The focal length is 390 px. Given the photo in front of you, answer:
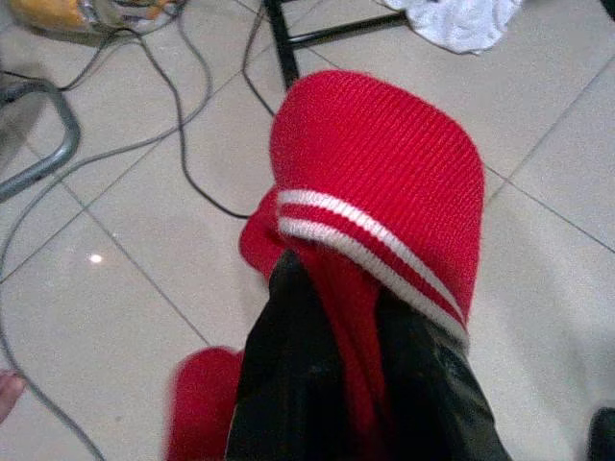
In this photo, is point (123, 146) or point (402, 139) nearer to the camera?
point (402, 139)

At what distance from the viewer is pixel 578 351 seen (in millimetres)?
606

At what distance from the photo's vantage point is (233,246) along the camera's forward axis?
2.390 feet

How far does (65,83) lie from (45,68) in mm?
75

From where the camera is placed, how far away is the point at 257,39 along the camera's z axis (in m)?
0.848

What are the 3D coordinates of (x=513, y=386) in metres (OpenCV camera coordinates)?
(0.318, 0.241, 0.603)

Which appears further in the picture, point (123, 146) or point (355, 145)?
point (123, 146)

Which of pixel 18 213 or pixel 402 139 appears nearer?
pixel 402 139

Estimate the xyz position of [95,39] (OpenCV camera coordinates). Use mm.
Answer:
(-501, -450, 901)

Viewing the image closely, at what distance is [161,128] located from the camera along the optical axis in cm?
81.3

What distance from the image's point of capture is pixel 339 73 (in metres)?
0.072

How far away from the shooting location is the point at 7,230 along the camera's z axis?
0.793 m

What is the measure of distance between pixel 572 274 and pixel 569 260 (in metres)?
0.023

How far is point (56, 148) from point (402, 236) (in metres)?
0.968

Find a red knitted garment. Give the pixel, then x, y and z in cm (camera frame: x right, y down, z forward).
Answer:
[383,182], at (1.2, -0.8, 6.3)

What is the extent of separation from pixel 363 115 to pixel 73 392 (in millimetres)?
814

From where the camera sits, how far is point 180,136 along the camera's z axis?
803 millimetres

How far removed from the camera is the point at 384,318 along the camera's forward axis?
6.2 cm
